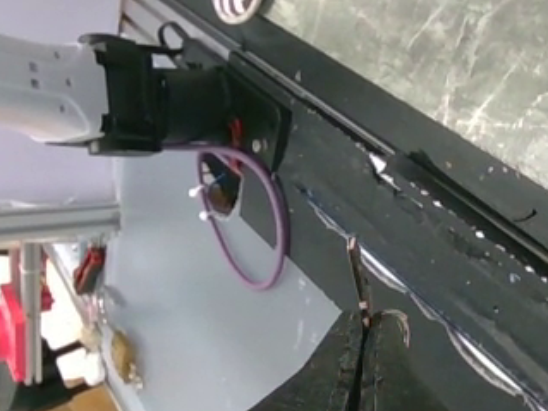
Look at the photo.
Of point 316,360 and point 198,205, the one sitting further away is point 198,205.
Of point 284,92 and point 382,138, the one sitting further away is point 284,92.
Of point 320,282 and point 428,141, the one sitting further away is point 320,282.
The image puts point 186,310 at a depth of 0.754 metres.
In the real scene, point 382,138 and point 316,360 are separated by 0.348 metres, point to point.
